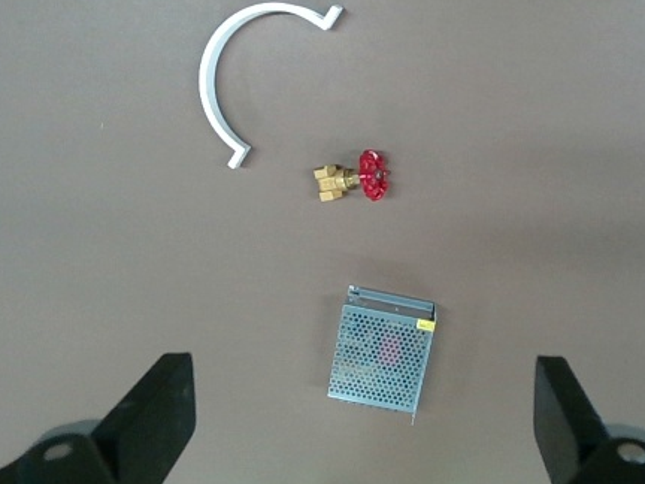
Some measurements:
Distance from the jaw tips to the red valve along the approach axis? (in cm) Roughly is fine. Digits only. -> 42
How should the TCP move vertically in its camera image, up or down, to point straight at the red valve? -> up
